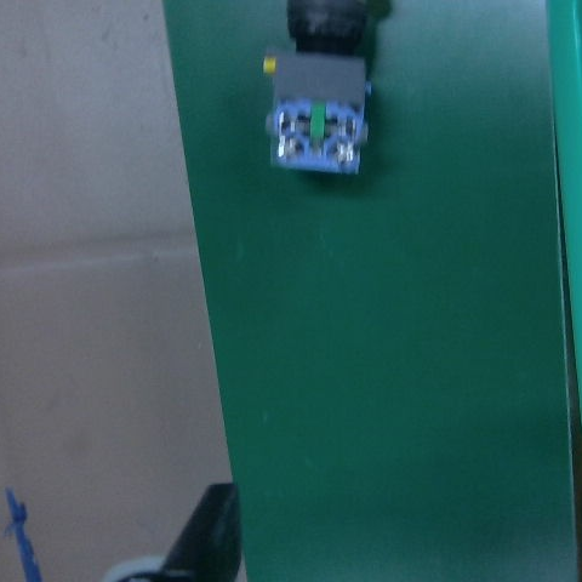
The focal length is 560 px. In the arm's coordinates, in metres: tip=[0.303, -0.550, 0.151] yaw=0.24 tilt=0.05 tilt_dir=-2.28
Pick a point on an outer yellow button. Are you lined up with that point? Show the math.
Outer yellow button: at (270, 63)
Where the gripper would land: (402, 405)
Error right in the picture ≈ -0.049 m
Error up in the picture ≈ 0.137 m
Picture right, in the arm's axes = (cos(yaw), sin(yaw)) = (cos(0.24), sin(0.24)) = (0.971, 0.238)
Picture up, in the arm's axes = (-sin(yaw), cos(yaw)) = (-0.238, 0.971)
Move = error right × picture right + error up × picture up = -0.049 × (0.971, 0.238) + 0.137 × (-0.238, 0.971) = (-0.080, 0.121) m
Goal = tip + move = (0.303, -0.550) + (-0.080, 0.121) = (0.223, -0.429) m
Length of the move = √((-0.080)² + 0.121²) = 0.145 m
Lined up (within 0.02 m)? 0.145 ≥ 0.02, so no
